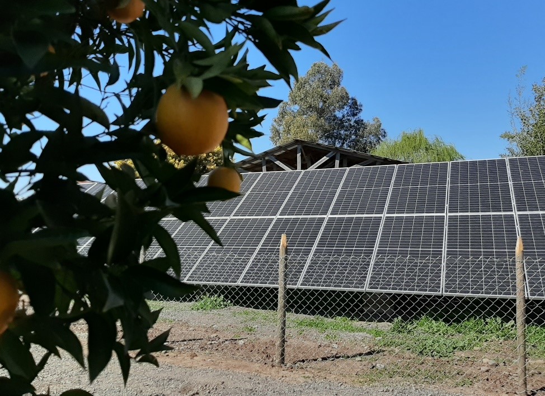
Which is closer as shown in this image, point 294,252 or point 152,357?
point 152,357

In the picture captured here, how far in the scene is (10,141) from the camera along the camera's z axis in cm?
82

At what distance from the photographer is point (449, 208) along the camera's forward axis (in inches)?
287

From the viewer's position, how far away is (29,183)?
81 centimetres

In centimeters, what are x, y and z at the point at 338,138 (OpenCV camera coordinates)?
(476, -427, 3800)

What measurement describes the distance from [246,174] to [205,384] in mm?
6561

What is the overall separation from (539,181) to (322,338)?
13.2 ft

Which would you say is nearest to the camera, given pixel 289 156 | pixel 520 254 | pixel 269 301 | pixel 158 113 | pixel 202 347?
pixel 158 113

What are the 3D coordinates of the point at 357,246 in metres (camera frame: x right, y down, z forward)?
(1.10, 0.63, 6.79)

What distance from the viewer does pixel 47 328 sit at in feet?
2.70

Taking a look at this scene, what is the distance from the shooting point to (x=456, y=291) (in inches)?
214

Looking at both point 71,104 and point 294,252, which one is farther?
point 294,252

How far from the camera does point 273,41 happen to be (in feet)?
2.86

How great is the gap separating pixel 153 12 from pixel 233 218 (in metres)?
7.58

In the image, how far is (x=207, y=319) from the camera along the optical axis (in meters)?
7.31

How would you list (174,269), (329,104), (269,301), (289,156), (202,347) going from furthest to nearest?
(329,104)
(289,156)
(269,301)
(202,347)
(174,269)

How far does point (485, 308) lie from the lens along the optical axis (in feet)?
22.7

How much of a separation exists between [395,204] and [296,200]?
64.9 inches

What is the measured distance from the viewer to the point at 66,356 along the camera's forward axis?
5.96 meters

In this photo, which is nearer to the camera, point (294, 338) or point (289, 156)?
point (294, 338)

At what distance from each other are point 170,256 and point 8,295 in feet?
0.91

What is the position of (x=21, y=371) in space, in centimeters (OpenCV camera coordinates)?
(-40, 28, 84)

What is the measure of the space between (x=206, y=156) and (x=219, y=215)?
10.2 metres
